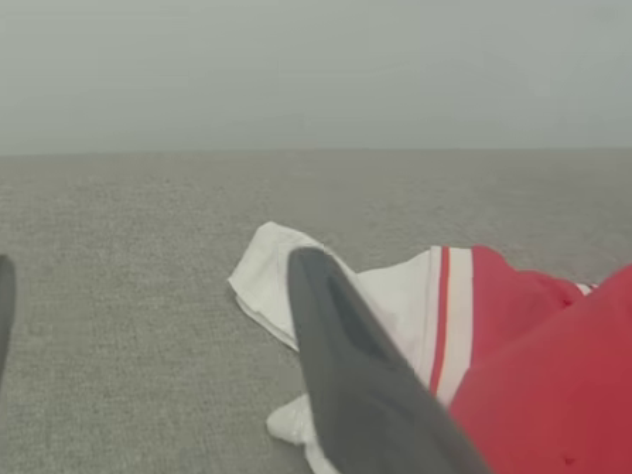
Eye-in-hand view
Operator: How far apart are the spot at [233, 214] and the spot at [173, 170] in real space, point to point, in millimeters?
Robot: roughly 67 mm
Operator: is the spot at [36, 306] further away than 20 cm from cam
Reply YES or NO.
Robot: YES
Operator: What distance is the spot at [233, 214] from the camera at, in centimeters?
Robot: roughly 38.5 cm
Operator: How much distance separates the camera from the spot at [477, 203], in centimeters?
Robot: roughly 44.4 cm
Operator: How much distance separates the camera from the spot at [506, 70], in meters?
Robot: roughly 0.712 m
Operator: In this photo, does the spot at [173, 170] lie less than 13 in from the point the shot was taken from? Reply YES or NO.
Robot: NO
